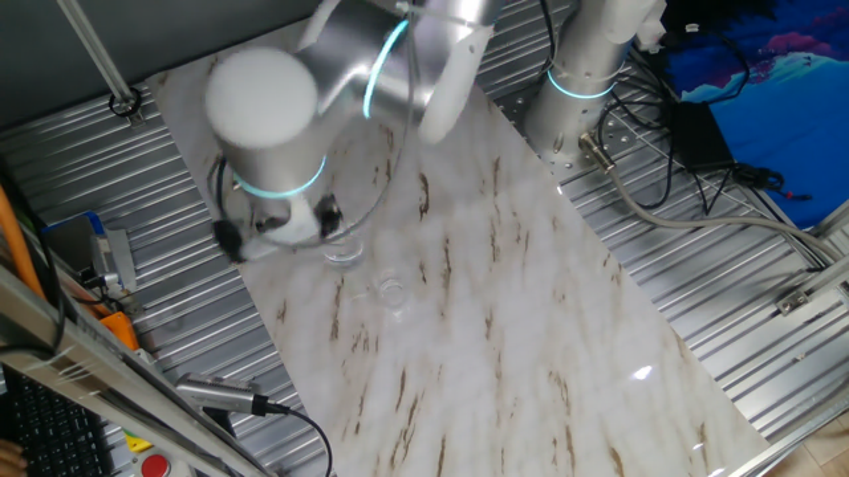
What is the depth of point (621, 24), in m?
0.928
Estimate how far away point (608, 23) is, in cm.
92.3
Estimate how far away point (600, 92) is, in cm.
108.0
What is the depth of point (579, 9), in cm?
95.7
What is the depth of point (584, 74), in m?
1.034
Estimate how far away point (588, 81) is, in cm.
104.6
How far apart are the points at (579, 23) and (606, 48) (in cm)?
6.1
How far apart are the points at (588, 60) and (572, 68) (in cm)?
3.5
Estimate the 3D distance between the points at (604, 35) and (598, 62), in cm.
6.2
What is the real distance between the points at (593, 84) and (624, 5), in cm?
18.2
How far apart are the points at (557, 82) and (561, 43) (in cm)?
7.9
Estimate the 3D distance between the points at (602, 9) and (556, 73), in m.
0.177
